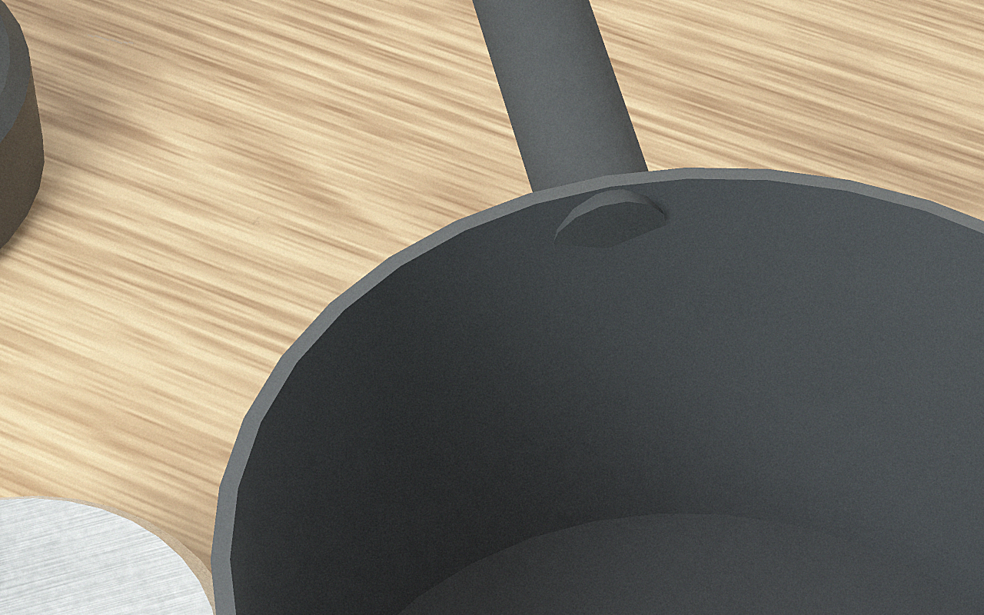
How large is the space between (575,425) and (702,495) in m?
0.04

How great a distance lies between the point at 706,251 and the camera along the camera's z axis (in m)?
0.45

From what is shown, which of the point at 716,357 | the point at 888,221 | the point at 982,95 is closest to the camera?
the point at 888,221

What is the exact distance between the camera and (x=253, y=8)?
62.2 centimetres

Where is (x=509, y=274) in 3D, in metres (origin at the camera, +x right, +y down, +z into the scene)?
(0.003, -0.006, 0.442)

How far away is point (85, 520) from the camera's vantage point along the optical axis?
1.504ft

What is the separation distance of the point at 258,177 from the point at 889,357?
181 millimetres

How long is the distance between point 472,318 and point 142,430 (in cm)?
10.8

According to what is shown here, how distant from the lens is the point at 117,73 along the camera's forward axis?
1.981ft

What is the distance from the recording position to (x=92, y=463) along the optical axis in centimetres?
51.4

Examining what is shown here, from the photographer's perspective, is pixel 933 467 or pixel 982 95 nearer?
pixel 933 467

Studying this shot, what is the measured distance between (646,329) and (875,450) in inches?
2.10

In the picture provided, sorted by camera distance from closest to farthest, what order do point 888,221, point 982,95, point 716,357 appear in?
point 888,221
point 716,357
point 982,95

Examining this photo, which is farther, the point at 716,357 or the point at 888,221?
the point at 716,357

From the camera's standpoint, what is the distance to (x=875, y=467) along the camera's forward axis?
1.575ft

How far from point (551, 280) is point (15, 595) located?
0.11 metres

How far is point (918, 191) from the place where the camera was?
57.7cm

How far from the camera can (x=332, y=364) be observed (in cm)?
41.8

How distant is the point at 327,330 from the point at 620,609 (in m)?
0.11

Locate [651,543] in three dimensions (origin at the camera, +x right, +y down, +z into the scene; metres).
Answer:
(0.032, 0.048, 0.496)

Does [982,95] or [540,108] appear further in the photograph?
[982,95]

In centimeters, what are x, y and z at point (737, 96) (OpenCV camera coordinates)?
(6.1, -5.2, 60.0)

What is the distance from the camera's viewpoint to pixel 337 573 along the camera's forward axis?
452 millimetres
